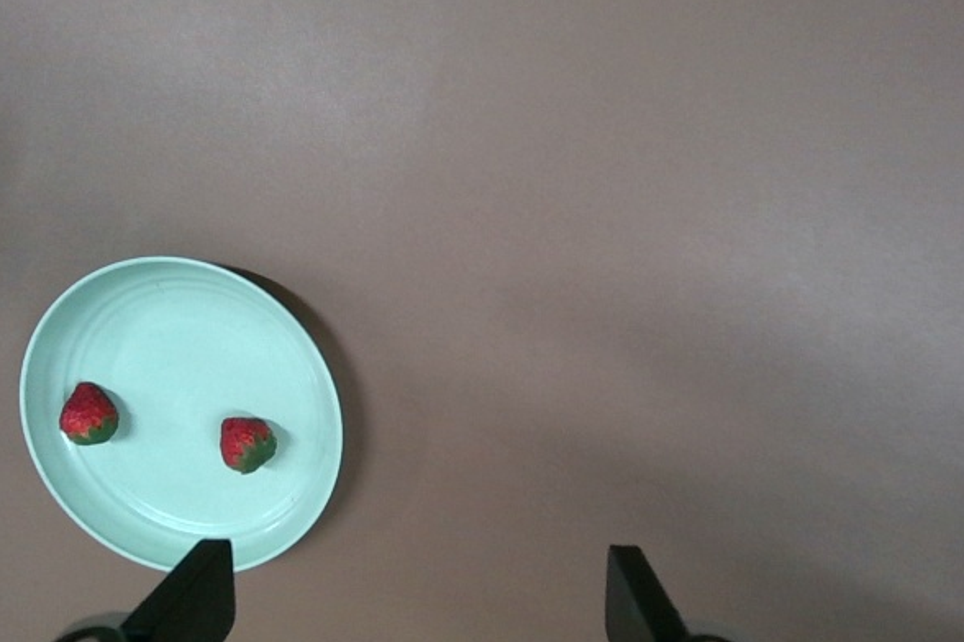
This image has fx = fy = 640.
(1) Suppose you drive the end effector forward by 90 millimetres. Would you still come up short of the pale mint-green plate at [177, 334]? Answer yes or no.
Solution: Yes
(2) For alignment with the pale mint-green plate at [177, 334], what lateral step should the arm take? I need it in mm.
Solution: Left by 162 millimetres
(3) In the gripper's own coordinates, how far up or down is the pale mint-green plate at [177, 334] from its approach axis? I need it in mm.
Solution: Up by 46 millimetres
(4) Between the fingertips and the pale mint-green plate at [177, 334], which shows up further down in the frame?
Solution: The fingertips
